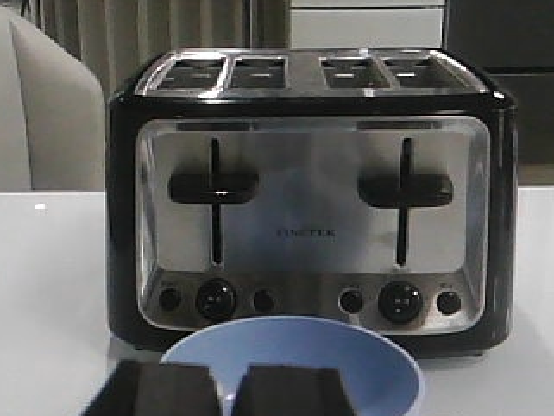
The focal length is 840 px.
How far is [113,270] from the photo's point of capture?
54.4cm

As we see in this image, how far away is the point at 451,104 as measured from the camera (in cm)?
51.1

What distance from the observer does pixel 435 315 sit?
0.54 m

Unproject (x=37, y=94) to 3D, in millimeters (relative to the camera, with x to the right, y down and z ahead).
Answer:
(-469, -223, 1642)

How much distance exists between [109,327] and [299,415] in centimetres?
52.8

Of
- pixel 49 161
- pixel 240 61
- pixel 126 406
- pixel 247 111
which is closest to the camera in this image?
pixel 126 406

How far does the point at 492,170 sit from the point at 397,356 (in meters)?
0.14

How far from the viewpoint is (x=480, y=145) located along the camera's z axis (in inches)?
20.21

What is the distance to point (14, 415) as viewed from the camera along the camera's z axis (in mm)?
496

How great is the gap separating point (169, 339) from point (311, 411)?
452 mm

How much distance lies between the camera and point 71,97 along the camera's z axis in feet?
5.41

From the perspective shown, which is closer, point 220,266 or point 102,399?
point 102,399

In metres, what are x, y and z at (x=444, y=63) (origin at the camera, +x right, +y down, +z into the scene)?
(0.125, -0.108, 0.646)

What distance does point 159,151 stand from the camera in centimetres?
51.4

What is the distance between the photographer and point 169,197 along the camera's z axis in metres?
0.52

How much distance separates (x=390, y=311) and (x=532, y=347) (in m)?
0.12

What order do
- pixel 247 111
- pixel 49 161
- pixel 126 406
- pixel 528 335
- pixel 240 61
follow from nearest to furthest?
pixel 126 406
pixel 247 111
pixel 528 335
pixel 240 61
pixel 49 161

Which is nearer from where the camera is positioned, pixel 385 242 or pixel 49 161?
pixel 385 242

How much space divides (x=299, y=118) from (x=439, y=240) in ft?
0.38

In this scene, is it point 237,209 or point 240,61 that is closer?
point 237,209

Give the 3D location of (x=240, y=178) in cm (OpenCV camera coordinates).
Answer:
(-2.2, -1.8, 51.5)

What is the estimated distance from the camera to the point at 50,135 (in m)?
1.65

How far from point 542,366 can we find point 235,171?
237mm
